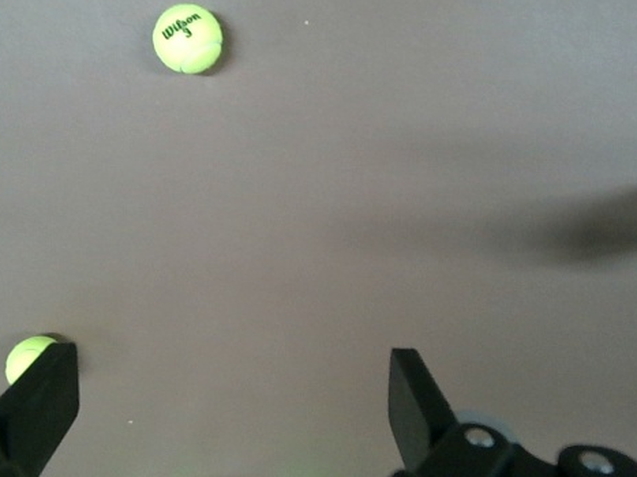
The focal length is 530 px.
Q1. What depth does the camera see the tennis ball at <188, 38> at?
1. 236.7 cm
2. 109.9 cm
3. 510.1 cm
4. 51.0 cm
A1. 4.

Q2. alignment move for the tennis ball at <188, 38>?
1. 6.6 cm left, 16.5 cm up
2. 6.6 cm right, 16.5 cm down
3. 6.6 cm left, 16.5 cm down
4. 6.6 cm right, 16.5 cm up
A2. 1.

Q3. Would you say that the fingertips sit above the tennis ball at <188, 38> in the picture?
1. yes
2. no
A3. 2.

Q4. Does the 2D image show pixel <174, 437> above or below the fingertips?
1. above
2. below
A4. 2.

